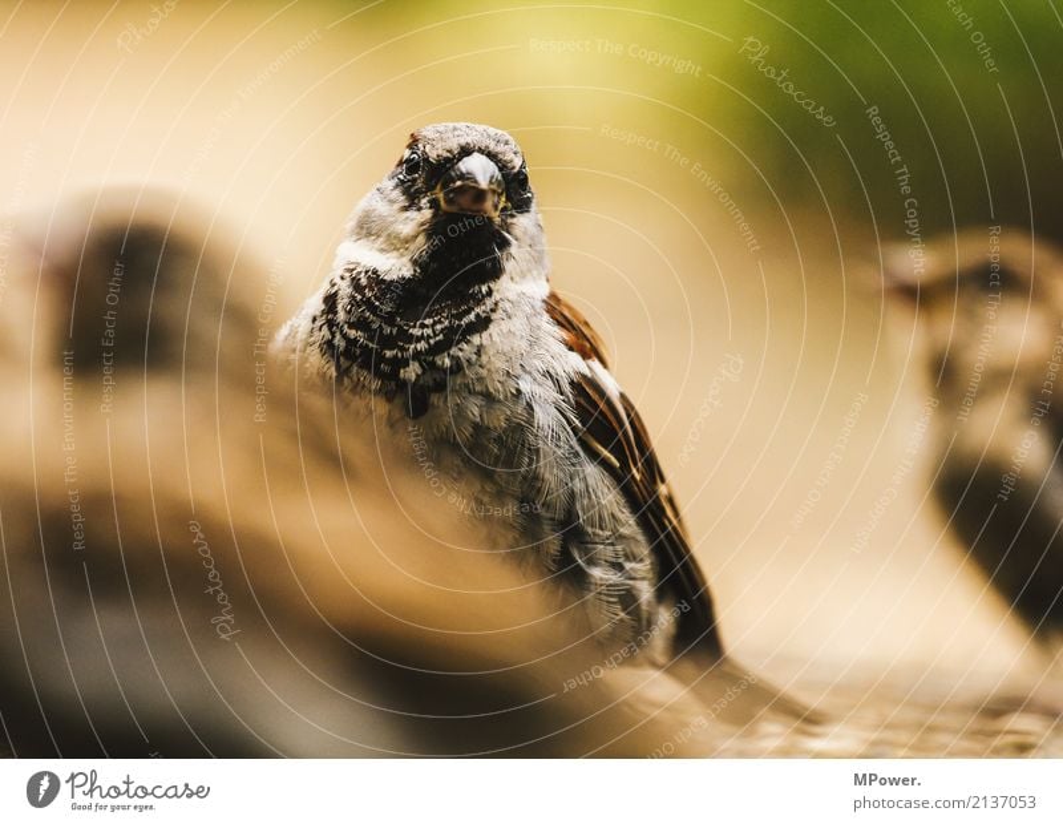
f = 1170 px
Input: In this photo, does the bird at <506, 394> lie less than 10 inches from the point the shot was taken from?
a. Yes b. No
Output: a
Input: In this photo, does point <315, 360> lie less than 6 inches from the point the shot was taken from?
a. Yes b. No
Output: b
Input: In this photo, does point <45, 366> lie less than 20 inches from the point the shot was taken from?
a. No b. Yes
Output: b
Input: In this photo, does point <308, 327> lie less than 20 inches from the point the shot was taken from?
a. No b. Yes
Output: b
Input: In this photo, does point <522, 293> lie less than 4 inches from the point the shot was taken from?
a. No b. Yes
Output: a
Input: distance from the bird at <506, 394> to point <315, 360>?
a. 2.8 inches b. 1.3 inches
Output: b
